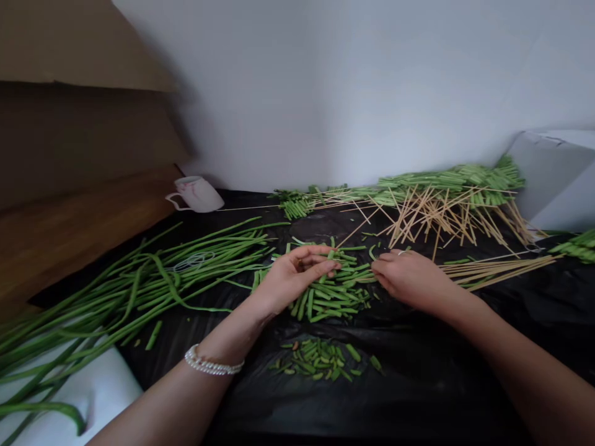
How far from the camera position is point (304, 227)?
49.4 cm

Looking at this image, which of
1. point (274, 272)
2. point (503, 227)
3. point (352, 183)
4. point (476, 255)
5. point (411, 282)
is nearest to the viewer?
point (411, 282)

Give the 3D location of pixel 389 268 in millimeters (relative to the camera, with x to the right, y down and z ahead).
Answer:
(117, 77, 226)

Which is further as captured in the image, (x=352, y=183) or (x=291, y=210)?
(x=352, y=183)

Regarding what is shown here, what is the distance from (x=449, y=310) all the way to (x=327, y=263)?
15.2cm

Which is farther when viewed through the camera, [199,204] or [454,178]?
[199,204]

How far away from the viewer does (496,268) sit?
26.8 centimetres

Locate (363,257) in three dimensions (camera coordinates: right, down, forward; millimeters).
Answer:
(131, 92, 366)

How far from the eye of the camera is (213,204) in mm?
634

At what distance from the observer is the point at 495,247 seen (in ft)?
1.04

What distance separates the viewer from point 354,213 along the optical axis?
0.51 meters

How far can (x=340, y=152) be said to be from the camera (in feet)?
1.92

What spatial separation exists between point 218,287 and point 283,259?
0.605 feet

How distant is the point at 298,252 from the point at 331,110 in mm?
556

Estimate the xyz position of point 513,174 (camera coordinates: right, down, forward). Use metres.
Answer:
(0.507, -0.155, 0.363)

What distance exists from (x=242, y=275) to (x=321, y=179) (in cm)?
43.7

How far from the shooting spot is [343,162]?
59.2cm

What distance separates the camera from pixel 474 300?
169 mm

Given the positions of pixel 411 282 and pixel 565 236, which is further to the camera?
pixel 565 236

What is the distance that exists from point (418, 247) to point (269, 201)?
0.47 m

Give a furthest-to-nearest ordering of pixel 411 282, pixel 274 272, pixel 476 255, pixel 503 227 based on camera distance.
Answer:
pixel 503 227 > pixel 476 255 > pixel 274 272 > pixel 411 282

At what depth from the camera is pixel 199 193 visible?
0.60 meters

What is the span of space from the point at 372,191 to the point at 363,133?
0.23 m
